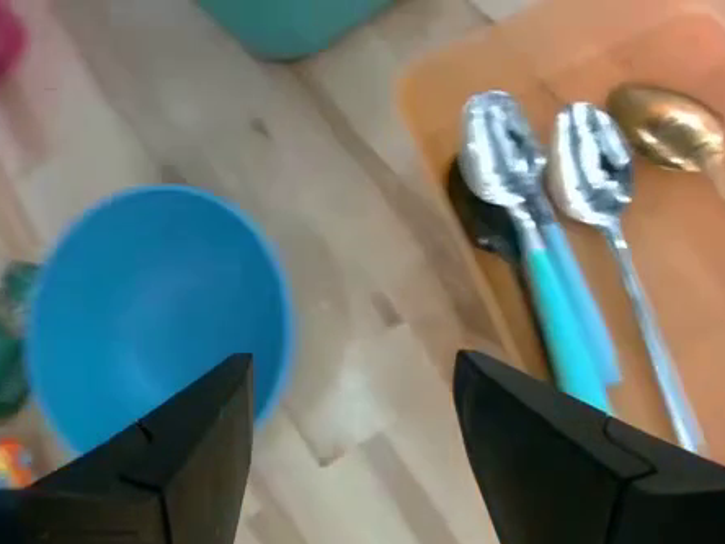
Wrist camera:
Cutting the print down the middle and keeping only the left piece, would you still have most of the orange tray at pixel x=559, y=54? -> no
If this photo were rotated 180 degrees, would the thin metal handle at pixel x=683, y=417 end up right of centre? -> no
